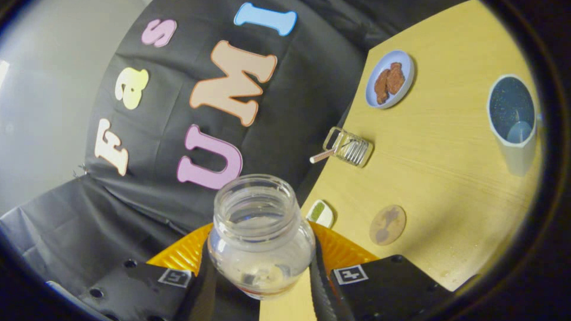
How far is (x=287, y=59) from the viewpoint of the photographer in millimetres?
686

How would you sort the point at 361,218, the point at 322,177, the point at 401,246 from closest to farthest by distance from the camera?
the point at 401,246, the point at 361,218, the point at 322,177

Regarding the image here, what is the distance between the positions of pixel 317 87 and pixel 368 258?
750 mm

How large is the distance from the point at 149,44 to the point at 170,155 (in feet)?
2.25

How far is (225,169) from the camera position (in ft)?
2.55

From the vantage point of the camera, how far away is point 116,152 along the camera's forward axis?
0.73 m

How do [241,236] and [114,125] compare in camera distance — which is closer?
[241,236]

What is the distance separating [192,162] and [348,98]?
28.60 inches

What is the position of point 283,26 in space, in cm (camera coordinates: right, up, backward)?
(0.9, 66.5, -64.9)

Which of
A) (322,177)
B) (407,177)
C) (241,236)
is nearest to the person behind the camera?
(241,236)

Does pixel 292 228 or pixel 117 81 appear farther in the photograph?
pixel 117 81

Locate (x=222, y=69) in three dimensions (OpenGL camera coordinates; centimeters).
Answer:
(-25.1, 42.6, -67.7)

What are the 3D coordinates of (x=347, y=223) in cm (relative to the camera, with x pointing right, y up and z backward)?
(14.6, -16.7, -41.2)

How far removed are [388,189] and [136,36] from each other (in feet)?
4.39

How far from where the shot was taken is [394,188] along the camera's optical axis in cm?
33.8

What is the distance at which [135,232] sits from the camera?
676 millimetres

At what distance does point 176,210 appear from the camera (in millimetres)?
804

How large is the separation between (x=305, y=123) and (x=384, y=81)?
0.36m

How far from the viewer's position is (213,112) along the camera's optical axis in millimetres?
715

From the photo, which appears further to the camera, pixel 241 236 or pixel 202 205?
pixel 202 205

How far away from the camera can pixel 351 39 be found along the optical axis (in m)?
0.67

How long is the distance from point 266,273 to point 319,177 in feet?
1.86

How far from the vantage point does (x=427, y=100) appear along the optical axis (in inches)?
12.76
